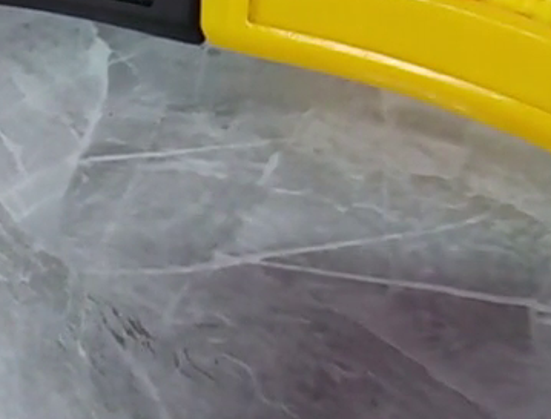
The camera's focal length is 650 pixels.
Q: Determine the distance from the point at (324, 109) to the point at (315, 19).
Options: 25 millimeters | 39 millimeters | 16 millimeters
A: 39 millimeters
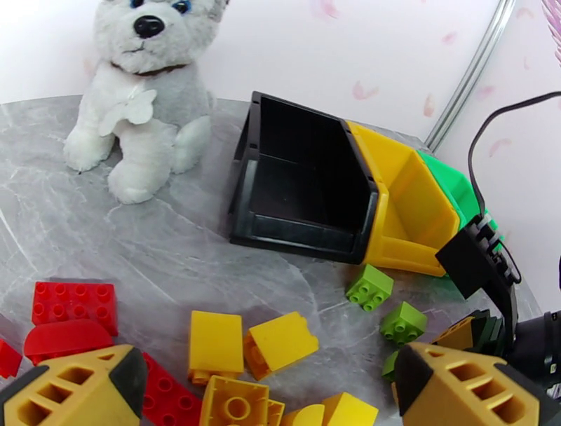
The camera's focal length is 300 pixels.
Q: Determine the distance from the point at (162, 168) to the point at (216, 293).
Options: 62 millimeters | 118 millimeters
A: 118 millimeters
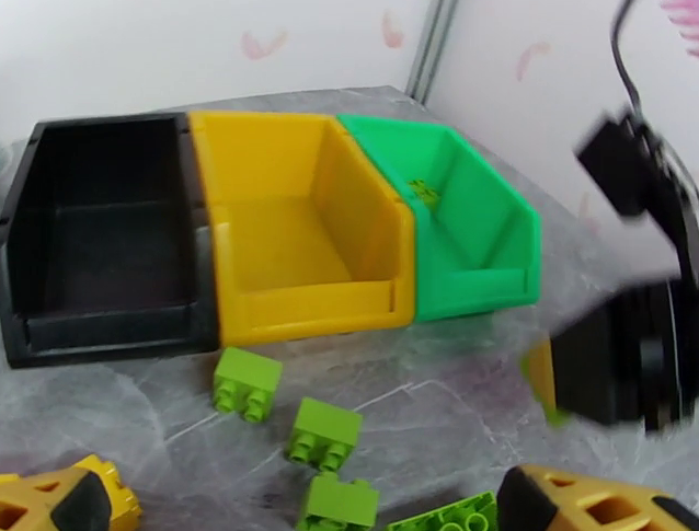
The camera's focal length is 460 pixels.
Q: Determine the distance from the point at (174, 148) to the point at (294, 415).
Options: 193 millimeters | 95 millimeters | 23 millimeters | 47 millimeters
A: 193 millimeters
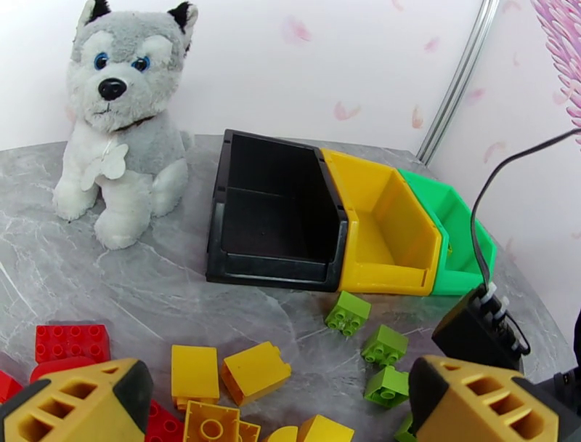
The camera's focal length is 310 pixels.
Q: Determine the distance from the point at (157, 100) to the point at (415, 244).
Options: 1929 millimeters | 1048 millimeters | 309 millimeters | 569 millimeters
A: 309 millimeters
